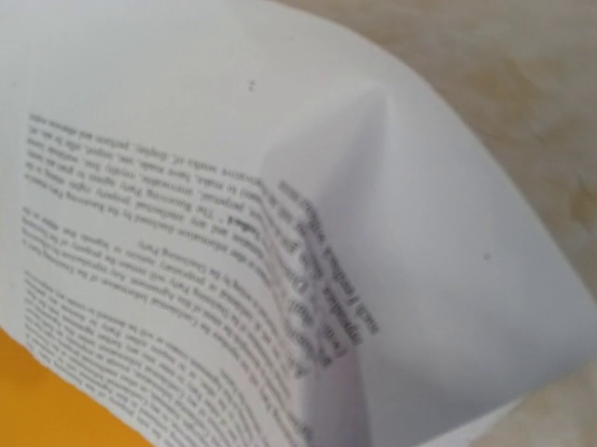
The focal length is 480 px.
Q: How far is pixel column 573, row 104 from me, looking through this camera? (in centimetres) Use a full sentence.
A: Pixel column 573, row 104 sits 22.4 cm from the camera.
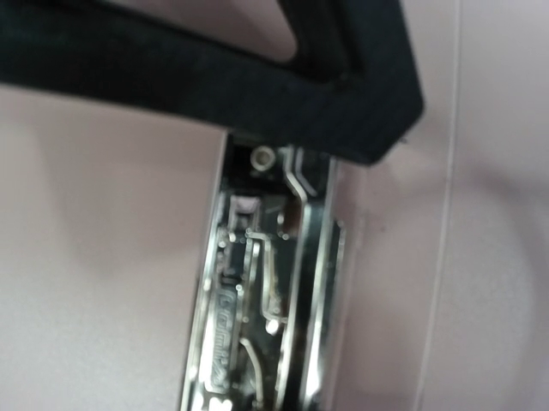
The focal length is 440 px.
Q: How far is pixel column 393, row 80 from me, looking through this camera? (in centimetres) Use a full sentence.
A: Pixel column 393, row 80 sits 6.4 cm from the camera.
